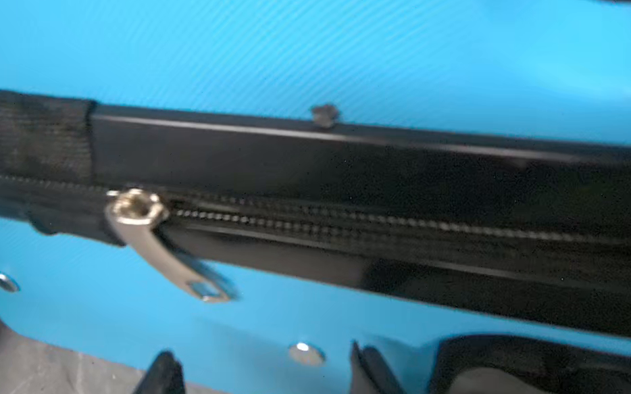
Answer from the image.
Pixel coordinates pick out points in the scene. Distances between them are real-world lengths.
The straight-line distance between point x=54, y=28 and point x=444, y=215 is 3.1 inches.
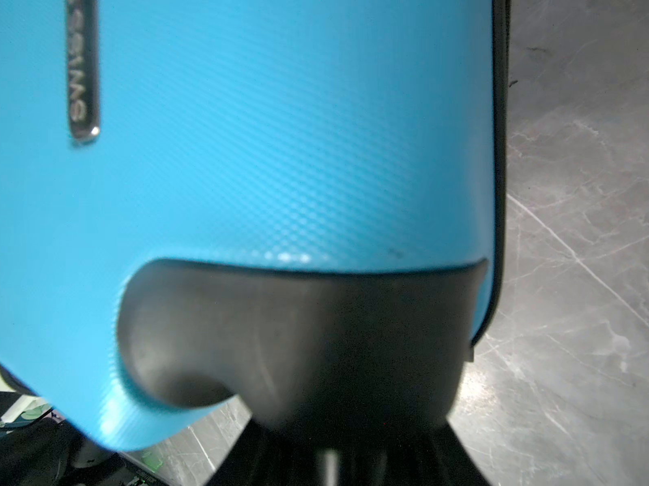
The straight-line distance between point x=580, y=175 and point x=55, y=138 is 11.3 inches.
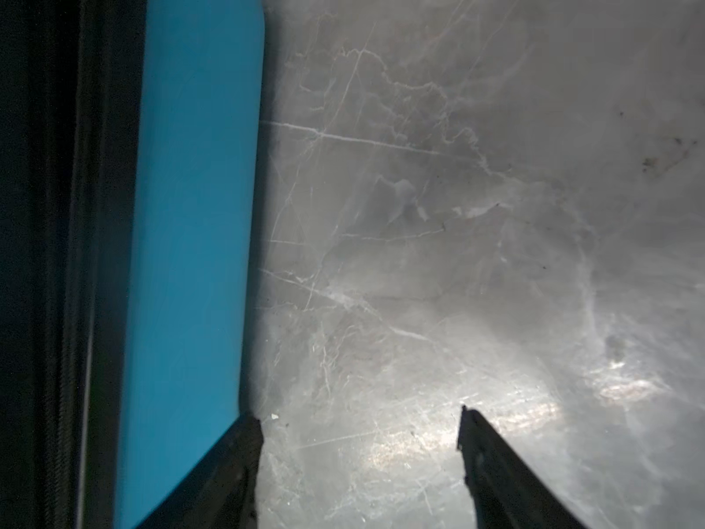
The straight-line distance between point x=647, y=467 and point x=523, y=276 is 3.7 inches.
